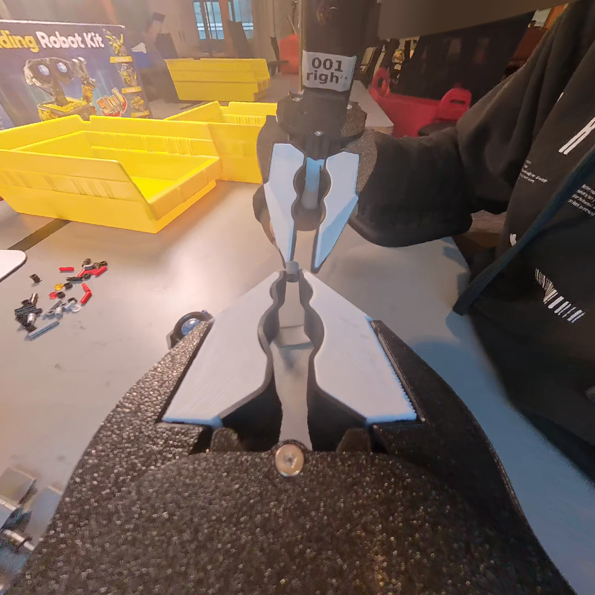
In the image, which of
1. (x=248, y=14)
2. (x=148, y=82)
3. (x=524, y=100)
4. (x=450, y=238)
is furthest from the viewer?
(x=248, y=14)

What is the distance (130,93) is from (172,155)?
0.216 m

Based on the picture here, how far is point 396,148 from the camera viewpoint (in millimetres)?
305

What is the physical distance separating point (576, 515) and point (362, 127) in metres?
0.290

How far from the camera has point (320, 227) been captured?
0.169 metres

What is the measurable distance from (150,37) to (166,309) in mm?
918

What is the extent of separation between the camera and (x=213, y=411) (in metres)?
0.065

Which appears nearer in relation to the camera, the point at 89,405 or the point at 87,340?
the point at 89,405

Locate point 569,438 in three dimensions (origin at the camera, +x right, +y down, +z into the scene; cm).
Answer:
(17.0, 8.8, 15.7)

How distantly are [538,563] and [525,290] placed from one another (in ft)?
0.694

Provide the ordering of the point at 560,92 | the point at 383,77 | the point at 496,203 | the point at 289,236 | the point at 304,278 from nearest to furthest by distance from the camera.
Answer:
the point at 304,278, the point at 289,236, the point at 560,92, the point at 496,203, the point at 383,77

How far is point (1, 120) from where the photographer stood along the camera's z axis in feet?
1.362

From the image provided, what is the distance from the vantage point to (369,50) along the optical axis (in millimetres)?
3257

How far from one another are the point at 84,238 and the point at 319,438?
416 mm

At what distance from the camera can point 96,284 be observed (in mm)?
295

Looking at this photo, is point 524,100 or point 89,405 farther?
point 524,100

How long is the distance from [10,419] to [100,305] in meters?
0.117

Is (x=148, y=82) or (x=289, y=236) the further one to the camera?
(x=148, y=82)

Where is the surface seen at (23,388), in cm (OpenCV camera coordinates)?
(-22.1, 7.4, 20.5)

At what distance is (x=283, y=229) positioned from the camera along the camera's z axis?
171 millimetres

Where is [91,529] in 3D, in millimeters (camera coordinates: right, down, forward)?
(-35, 40, 43)

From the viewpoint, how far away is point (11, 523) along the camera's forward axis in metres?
0.140

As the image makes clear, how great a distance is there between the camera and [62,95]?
462 millimetres
